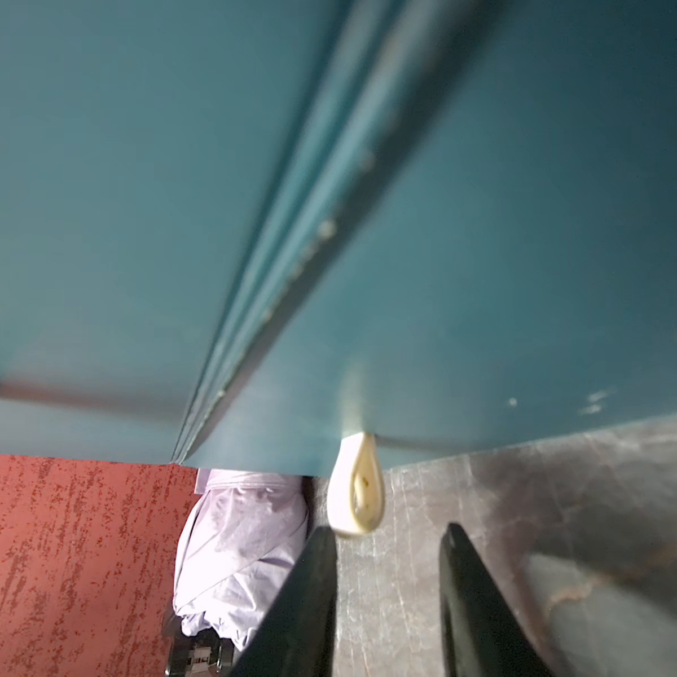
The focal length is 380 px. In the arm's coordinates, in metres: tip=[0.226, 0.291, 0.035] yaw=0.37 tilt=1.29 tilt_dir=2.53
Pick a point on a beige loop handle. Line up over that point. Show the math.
Beige loop handle: pixel (356, 485)
Where the gripper would land: (384, 548)
Error right in the image ≈ 0.002 m
Error up in the image ≈ 0.013 m
Image right, in the arm's axes = (cos(yaw), sin(yaw)) = (cos(0.37), sin(0.37)) = (0.932, 0.362)
Image up, in the arm's axes = (-sin(yaw), cos(yaw)) = (-0.362, 0.932)
Move = error right × image right + error up × image up = 0.002 × (0.932, 0.362) + 0.013 × (-0.362, 0.932) = (-0.003, 0.013) m
Target = tip + move = (0.226, 0.291) + (-0.003, 0.013) = (0.223, 0.304) m
Length of the move = √((-0.003)² + 0.013²) = 0.013 m
Lined up to begin with (within 0.02 m)? 0.013 < 0.02, so yes
